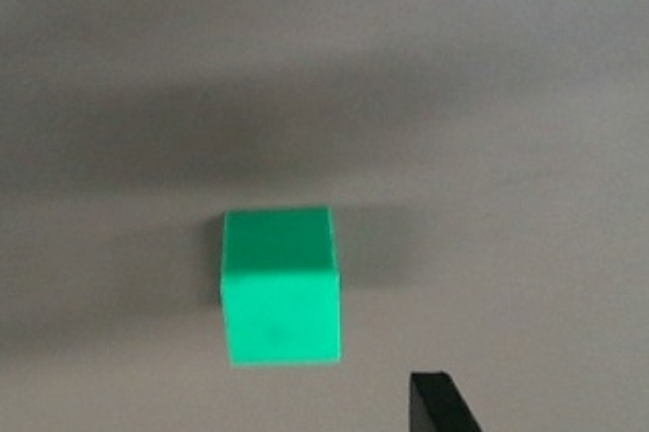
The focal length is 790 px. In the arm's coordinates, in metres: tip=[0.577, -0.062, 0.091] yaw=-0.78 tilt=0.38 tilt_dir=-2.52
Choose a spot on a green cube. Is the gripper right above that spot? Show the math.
Green cube: pixel (277, 251)
Spot straight below the gripper: (212, 147)
Gap right in the picture ≈ 0.020 m
Gap up in the picture ≈ -0.023 m
Picture right, in the arm's axes = (cos(yaw), sin(yaw)) = (cos(-0.78), sin(-0.78)) = (0.711, -0.703)
Picture up, in the arm's axes = (-sin(yaw), cos(yaw)) = (0.703, 0.711)
Move = gap right × picture right + gap up × picture up = 0.020 × (0.711, -0.703) + (-0.023) × (0.703, 0.711) = (-0.002, -0.030) m
New position = tip + move = (0.577, -0.062) + (-0.002, -0.030) = (0.575, -0.092) m
Length of the move = √((-0.002)² + (-0.030)²) = 0.030 m
Lined up (within 0.02 m)? 0.030 ≥ 0.02, so no
